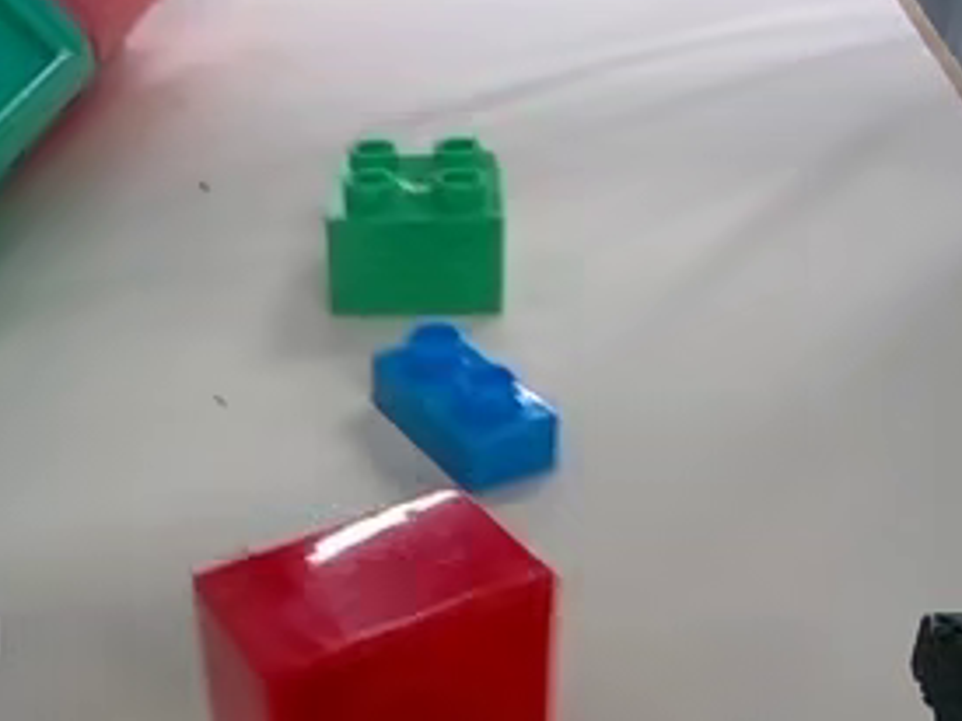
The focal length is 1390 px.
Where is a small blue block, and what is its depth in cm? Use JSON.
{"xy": [467, 411], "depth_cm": 21.3}
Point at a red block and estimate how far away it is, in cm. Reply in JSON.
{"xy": [379, 649], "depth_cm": 13.6}
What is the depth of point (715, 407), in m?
0.228
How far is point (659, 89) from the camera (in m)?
0.357
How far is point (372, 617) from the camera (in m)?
0.137
